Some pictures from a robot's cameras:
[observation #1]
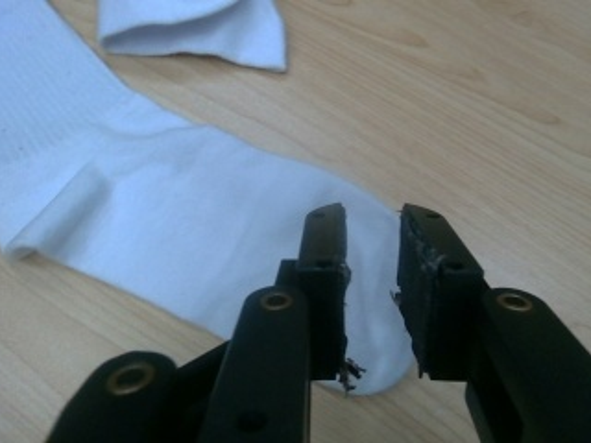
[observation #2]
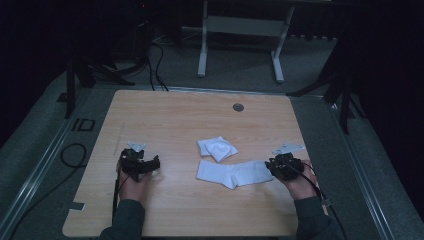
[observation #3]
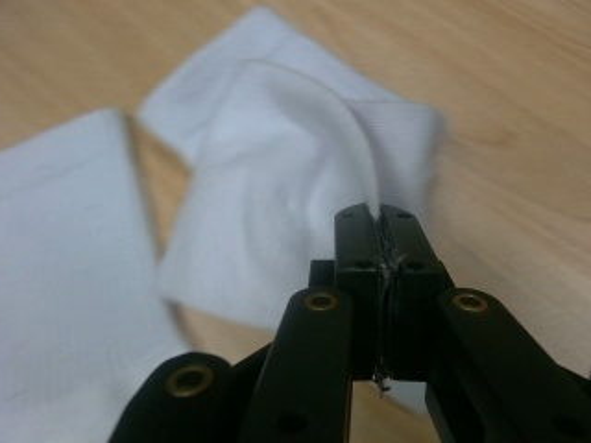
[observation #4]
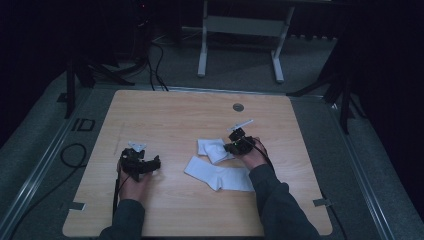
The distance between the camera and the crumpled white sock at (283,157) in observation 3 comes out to 12.9 centimetres.
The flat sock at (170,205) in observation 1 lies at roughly 18.2 centimetres from the camera.
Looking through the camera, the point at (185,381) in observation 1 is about 6.5 centimetres away.
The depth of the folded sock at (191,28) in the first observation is 19.9 centimetres.
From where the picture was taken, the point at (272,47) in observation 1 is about 20.6 centimetres away.
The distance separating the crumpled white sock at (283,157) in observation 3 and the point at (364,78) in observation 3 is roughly 5.6 centimetres.
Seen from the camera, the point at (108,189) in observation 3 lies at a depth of 15.7 centimetres.
